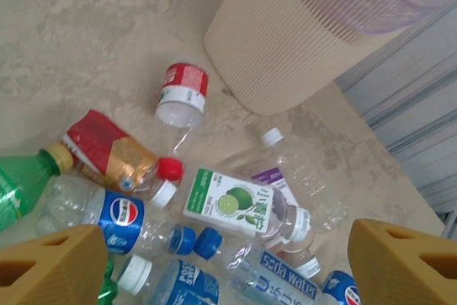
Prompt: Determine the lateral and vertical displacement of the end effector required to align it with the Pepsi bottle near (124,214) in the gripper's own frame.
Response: left: 93 mm, then down: 146 mm

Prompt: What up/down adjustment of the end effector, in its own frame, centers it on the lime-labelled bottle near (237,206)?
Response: down: 184 mm

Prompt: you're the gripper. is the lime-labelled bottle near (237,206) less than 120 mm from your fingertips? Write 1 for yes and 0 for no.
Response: 0

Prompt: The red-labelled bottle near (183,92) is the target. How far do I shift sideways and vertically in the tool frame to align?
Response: left: 51 mm, then down: 85 mm

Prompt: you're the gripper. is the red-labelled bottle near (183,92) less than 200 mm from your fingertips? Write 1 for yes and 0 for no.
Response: 0

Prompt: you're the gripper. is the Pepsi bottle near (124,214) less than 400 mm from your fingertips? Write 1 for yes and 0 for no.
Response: 1

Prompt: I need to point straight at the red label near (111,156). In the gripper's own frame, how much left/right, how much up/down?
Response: left: 115 mm, then down: 113 mm

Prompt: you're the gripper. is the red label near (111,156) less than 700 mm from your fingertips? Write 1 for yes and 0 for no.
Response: 1

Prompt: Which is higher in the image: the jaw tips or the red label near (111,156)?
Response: the red label near (111,156)

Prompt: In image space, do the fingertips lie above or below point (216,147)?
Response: below

